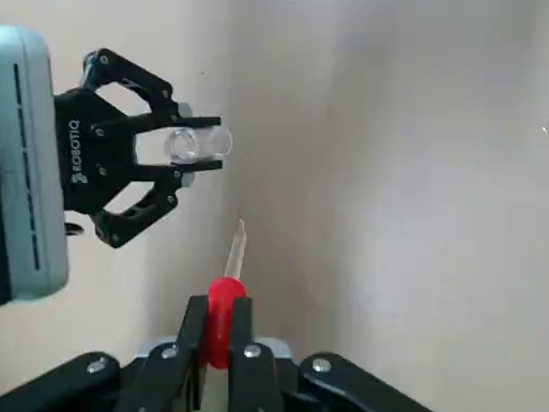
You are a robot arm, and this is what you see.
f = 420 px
Current distance from fingertips to the red-bulbed dropper at (225, 302)? Report lengths in m. Number only.
0.009
